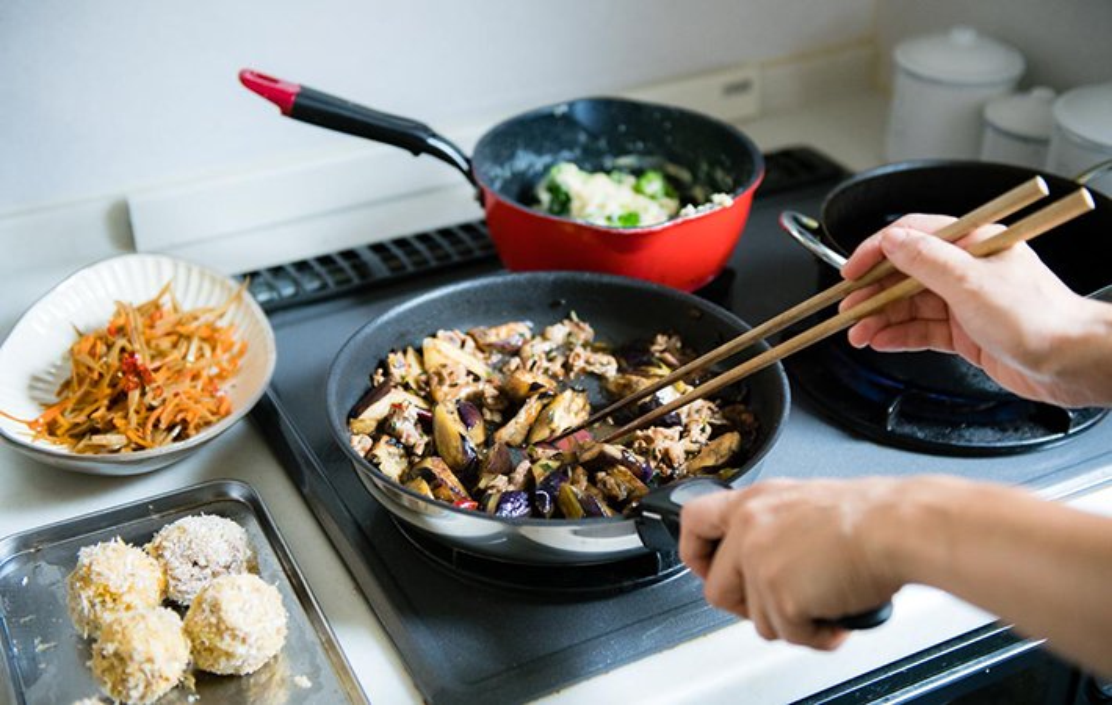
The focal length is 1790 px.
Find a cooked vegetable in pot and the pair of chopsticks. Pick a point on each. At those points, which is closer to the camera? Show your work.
Cooked vegetable in pot: pixel (527, 403), depth ≈ 105.1 cm
Pair of chopsticks: pixel (859, 309), depth ≈ 94.7 cm
Comparison: 94.7 < 105.1
Closer to the camera: pair of chopsticks
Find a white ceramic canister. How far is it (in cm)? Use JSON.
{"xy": [946, 93], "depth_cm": 129.8}
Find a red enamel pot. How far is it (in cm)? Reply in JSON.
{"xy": [592, 151], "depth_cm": 128.6}
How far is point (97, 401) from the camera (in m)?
1.057
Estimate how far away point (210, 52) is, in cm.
122.4
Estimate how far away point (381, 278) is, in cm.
122.5
